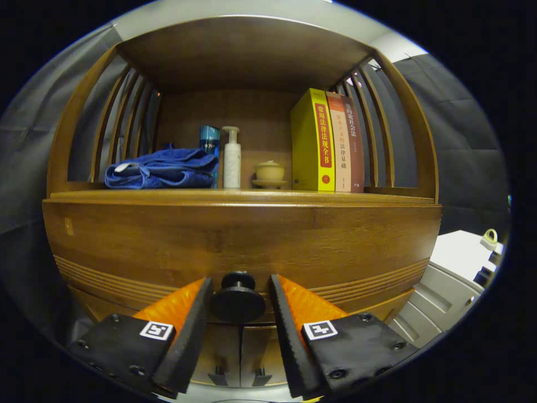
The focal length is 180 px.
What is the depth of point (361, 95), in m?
0.286
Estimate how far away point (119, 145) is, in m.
0.323
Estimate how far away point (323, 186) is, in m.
0.345
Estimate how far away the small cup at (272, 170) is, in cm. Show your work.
True span ≈ 6.9 cm
Edge pixels: (255, 170), (284, 170)
Span in pixels = 284 - 255 = 29 px
Distance = focal length × true span / span in pixels = 180 × 6.9 / 29 = 42.8 cm
